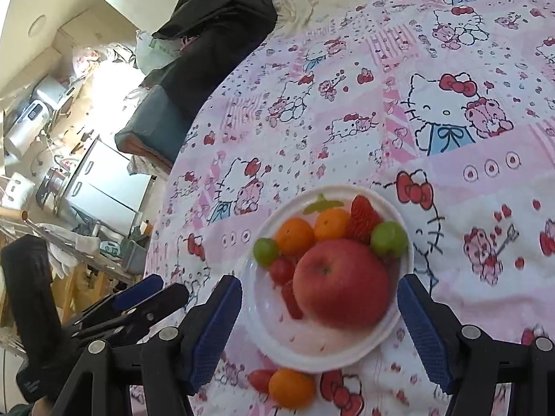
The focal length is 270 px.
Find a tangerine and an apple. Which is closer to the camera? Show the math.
Tangerine: pixel (294, 238), depth ≈ 29.1 cm
Apple: pixel (341, 282), depth ≈ 20.0 cm
Comparison: 20.0 < 29.1
Closer to the camera: apple
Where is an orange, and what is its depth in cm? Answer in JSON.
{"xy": [291, 390], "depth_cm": 20.2}
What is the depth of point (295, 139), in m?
0.407
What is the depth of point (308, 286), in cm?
20.9
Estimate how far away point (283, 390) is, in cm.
20.3
